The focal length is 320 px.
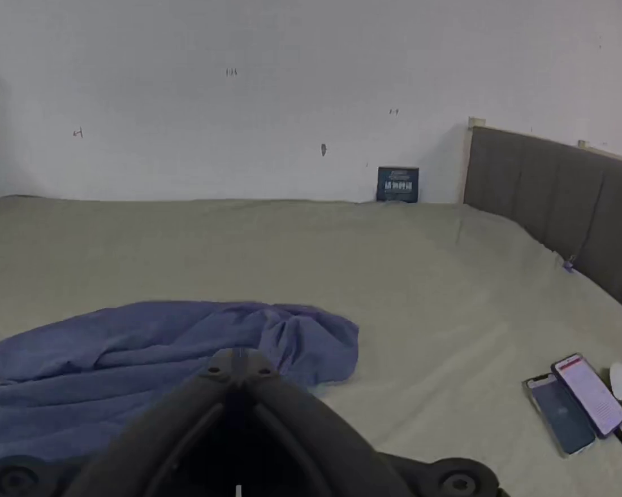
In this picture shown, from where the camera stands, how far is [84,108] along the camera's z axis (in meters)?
0.950

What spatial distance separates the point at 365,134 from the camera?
3.806 ft

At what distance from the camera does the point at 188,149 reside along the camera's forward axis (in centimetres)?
108.6

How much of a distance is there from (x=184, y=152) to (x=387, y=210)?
2.504ft

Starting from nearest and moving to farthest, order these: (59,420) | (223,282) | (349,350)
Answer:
(59,420)
(349,350)
(223,282)

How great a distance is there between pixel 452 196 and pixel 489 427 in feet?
3.715

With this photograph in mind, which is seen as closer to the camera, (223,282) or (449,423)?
(449,423)

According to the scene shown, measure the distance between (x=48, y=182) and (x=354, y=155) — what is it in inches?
50.95

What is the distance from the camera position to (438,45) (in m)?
1.052

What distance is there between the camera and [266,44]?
0.977m

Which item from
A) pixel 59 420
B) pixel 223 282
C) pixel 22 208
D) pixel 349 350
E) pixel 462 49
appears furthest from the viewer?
pixel 462 49

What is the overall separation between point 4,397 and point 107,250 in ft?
1.585

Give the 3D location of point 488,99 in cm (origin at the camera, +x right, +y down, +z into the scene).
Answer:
(78.8, -59.7, 116.3)

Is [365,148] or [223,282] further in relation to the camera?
[365,148]

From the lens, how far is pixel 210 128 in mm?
1069

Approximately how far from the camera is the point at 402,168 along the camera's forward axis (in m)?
1.235

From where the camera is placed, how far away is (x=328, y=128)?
1.133m

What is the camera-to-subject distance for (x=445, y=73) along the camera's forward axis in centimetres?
110.0

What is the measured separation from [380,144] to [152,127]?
872mm

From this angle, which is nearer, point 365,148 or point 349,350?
point 349,350

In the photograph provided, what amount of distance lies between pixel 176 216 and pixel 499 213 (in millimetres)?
1054

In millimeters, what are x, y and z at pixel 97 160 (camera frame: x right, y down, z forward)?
(-837, -343, 1041)

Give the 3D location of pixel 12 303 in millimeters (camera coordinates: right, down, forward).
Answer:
(-538, 122, 412)
